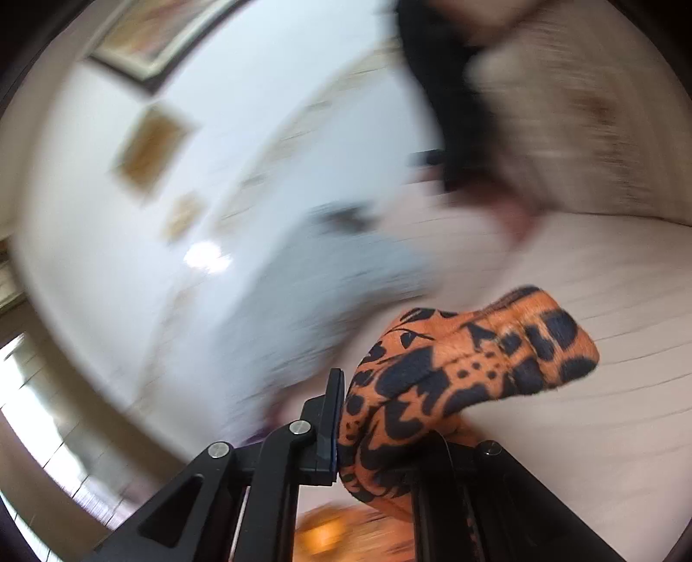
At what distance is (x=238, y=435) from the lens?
57.5 cm

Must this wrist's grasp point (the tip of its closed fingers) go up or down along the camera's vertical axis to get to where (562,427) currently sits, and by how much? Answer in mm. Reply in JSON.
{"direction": "down", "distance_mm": 83}

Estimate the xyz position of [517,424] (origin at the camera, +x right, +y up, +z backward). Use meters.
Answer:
(0.181, -0.130, -0.224)

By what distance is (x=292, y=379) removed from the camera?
0.511m

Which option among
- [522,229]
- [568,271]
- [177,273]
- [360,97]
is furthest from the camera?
[177,273]

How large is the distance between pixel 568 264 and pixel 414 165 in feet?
1.788

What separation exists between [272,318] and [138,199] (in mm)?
764

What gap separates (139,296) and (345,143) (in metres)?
0.940

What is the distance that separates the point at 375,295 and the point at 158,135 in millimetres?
933

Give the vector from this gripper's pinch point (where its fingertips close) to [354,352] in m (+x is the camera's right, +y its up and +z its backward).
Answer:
(0.006, -0.060, -0.395)

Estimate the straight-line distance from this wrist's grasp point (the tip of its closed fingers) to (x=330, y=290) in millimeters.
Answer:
336

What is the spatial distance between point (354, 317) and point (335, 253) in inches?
4.90

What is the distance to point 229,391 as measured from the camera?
555 millimetres

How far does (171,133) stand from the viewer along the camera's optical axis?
0.609 metres

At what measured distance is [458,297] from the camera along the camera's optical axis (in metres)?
0.476

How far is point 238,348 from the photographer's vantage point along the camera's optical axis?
1.913 ft

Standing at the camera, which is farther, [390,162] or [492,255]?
[390,162]

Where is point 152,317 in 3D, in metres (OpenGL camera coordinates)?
(-0.789, -0.052, -0.839)

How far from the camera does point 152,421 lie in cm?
100.6

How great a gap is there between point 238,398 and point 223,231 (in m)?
0.506

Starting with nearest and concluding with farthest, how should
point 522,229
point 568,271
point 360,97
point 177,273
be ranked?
point 568,271
point 522,229
point 360,97
point 177,273

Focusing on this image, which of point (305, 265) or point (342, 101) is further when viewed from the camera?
point (342, 101)

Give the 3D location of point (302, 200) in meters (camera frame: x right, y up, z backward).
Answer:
(-0.141, 0.300, -0.717)

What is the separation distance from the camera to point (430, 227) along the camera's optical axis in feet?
1.541

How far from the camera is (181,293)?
2.654 ft

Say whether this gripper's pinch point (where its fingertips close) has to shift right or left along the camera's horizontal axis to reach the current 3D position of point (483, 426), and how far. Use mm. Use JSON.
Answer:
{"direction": "right", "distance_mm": 156}

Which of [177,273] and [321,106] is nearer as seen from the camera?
[321,106]
